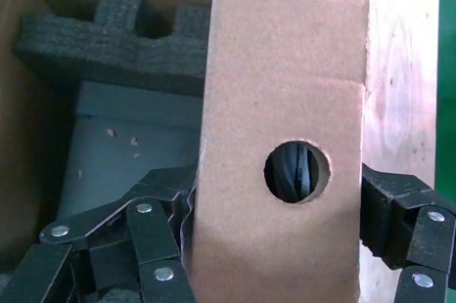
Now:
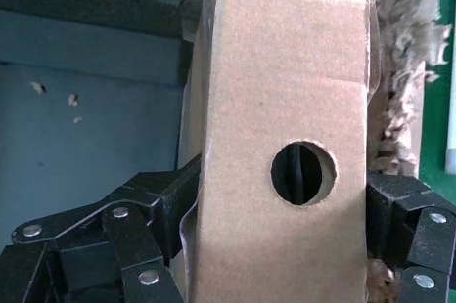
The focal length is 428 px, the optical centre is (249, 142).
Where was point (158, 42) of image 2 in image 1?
[193, 100]
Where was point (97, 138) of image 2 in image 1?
[150, 168]
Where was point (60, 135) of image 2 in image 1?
[124, 165]
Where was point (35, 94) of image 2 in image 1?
[109, 137]
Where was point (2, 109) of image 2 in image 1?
[87, 148]
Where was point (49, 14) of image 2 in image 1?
[121, 83]
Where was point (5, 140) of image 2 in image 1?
[88, 168]
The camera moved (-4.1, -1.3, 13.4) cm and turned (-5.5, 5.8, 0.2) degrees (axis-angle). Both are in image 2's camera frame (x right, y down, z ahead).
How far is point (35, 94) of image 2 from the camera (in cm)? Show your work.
Match in image 1: (109, 137)
Lens distortion: small
Without the rotation = (109, 137) rotated by (5.5, -5.8, -0.2) degrees = (58, 95)
Disparity in x = 58 - 35 = 23 px
Pixels from centre = 58 - 249 = -191 px
Depth = (focal length * move right - pixels from centre * move ahead) / disparity = (428 * (-4.1) - (-191) * 13.4) / 23 = (-1754.8 - (-2559.4)) / 23 = 804.6 / 23 = 35.0 cm
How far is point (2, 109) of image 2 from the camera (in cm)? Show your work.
Match in image 1: (87, 148)
Lens distortion: small
Without the rotation = (87, 148) rotated by (5.5, -5.8, -0.2) degrees = (35, 107)
Disparity in x = 35 - 2 = 33 px
Pixels from centre = 35 - 249 = -214 px
Depth = (focal length * move right - pixels from centre * move ahead) / disparity = (428 * (-4.1) - (-214) * 13.4) / 33 = (-1754.8 - (-2867.6)) / 33 = 1112.8 / 33 = 33.7 cm
